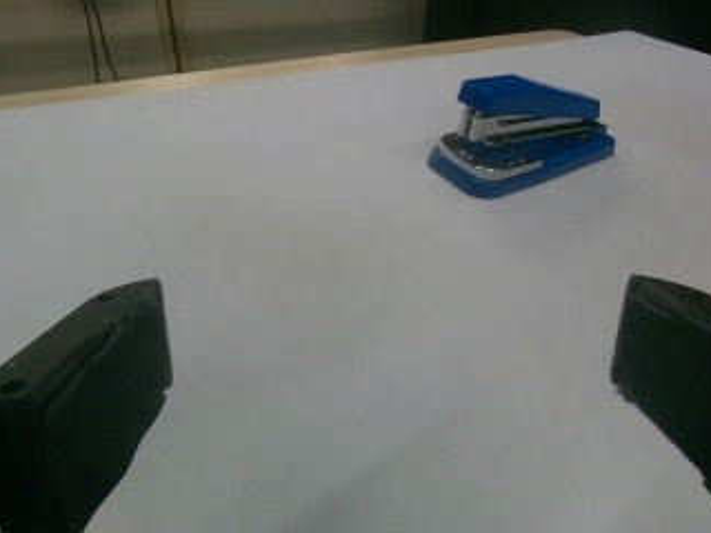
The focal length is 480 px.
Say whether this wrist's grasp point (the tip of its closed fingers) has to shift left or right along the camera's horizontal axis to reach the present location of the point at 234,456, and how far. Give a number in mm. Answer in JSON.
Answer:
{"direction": "left", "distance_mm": 46}

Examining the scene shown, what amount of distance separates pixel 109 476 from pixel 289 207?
0.21 m

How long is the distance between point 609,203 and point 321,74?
0.862 feet

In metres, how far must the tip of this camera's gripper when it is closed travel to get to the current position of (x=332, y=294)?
0.10

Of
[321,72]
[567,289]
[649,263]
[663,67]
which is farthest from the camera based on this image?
[663,67]

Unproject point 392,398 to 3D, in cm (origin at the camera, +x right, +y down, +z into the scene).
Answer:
(1.3, 4.8, 17.7)

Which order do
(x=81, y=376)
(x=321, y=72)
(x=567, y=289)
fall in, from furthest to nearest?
(x=321, y=72)
(x=567, y=289)
(x=81, y=376)

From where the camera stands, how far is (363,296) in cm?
21.7

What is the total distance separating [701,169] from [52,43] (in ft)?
4.55

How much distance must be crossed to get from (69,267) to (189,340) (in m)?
0.08

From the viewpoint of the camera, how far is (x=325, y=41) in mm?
1626

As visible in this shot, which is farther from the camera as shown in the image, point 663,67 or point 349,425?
point 663,67

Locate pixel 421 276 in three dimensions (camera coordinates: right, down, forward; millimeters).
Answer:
(31, 5, 230)

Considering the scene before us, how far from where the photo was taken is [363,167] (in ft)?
1.00

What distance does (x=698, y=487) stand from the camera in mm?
160

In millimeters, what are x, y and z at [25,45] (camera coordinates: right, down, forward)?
(-802, -538, 1142)

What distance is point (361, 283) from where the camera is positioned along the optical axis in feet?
0.73

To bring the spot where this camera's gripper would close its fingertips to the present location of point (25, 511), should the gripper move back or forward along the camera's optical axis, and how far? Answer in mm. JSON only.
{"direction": "back", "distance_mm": 56}

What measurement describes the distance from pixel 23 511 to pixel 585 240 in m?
0.27

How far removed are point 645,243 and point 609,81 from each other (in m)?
0.27

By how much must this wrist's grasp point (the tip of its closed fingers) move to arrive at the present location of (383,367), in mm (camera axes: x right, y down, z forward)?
(4, 32, 74)

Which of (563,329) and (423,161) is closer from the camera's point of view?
(563,329)

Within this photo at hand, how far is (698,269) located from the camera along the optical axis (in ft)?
0.82

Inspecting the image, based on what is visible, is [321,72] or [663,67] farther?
[663,67]

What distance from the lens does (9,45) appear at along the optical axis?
3.690 ft

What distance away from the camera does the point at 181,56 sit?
4.545ft

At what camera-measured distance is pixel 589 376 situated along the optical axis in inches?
7.52
